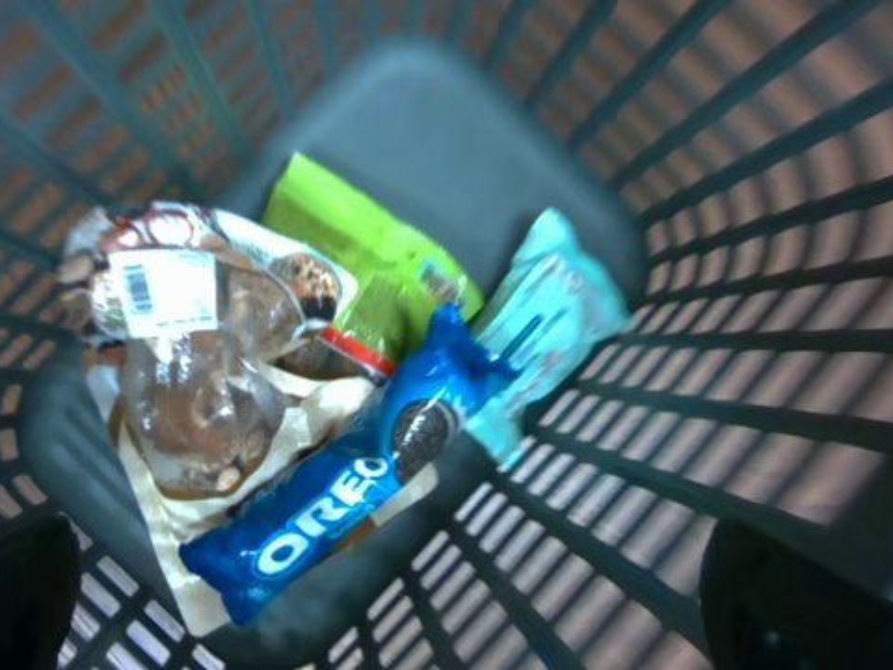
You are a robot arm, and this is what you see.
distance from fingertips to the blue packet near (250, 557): 21.4 centimeters
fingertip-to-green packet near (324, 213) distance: 27.3 centimeters
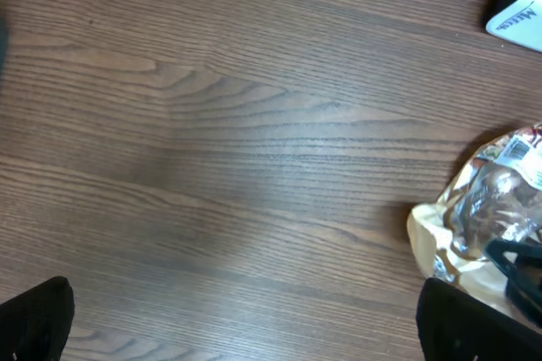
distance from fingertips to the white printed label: 35.7 centimeters
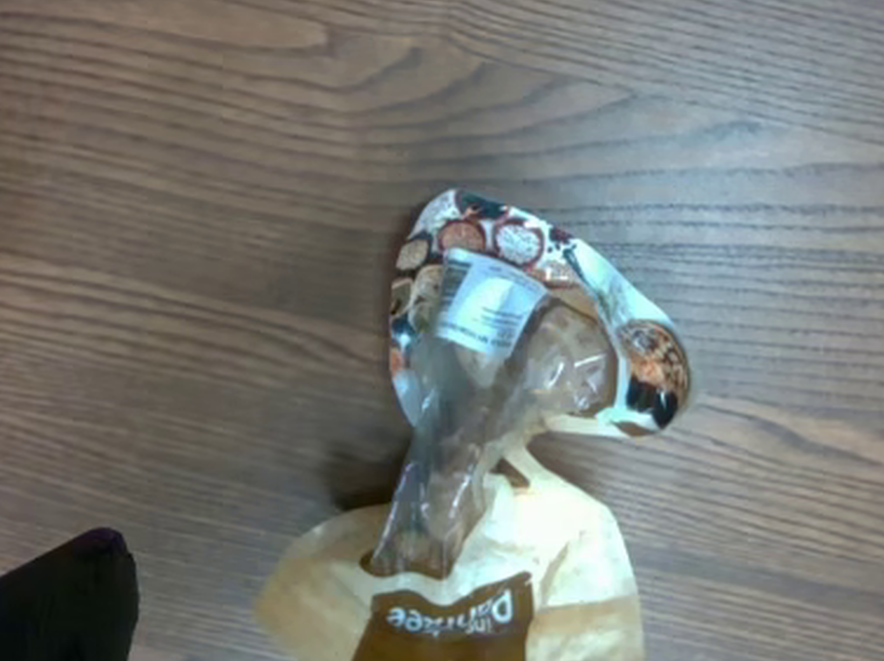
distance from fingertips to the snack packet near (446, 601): 21.0 centimeters
